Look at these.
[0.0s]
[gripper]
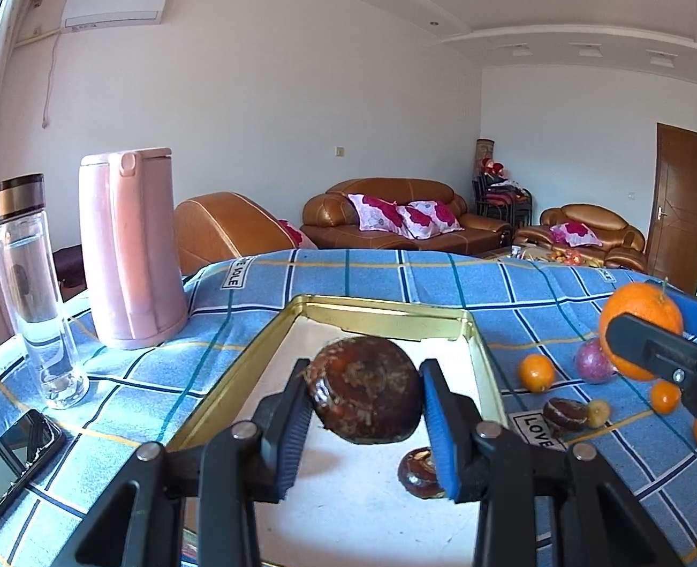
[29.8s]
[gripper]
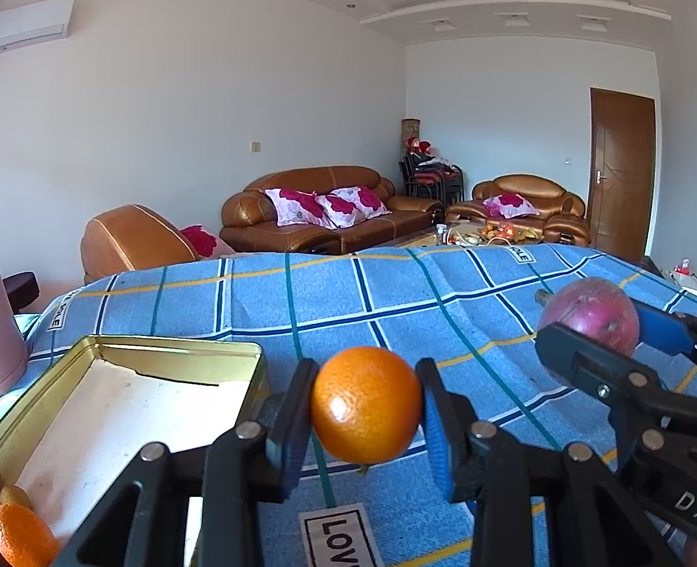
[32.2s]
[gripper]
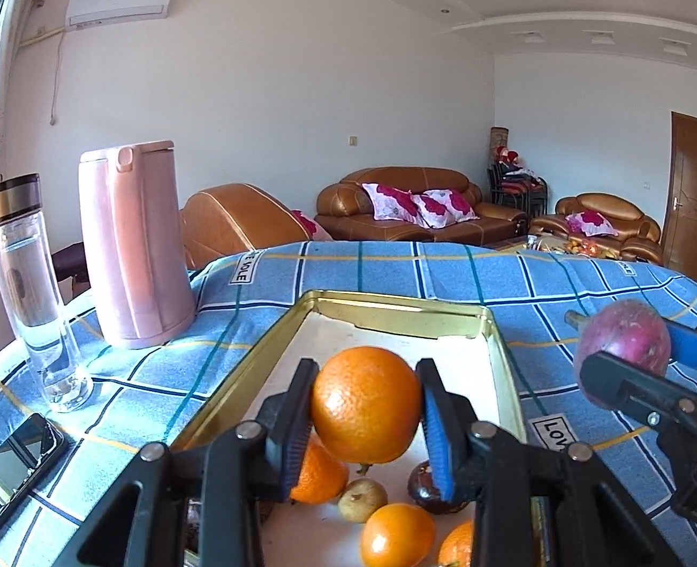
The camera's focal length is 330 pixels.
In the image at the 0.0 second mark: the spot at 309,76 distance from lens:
94.2 inches
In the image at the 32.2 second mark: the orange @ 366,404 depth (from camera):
3.5 inches
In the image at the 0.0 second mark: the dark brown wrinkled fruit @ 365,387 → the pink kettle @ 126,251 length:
10.6 inches
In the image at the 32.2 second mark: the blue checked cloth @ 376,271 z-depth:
16.5 inches
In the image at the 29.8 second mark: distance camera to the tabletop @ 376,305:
13.1 inches
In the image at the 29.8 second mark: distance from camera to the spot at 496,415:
8.4 inches
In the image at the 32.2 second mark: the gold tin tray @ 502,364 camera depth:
9.0 inches
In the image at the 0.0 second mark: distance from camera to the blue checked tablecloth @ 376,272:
17.7 inches
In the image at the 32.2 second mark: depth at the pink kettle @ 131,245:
9.6 inches
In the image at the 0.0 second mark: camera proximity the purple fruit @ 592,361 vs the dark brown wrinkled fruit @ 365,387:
the dark brown wrinkled fruit
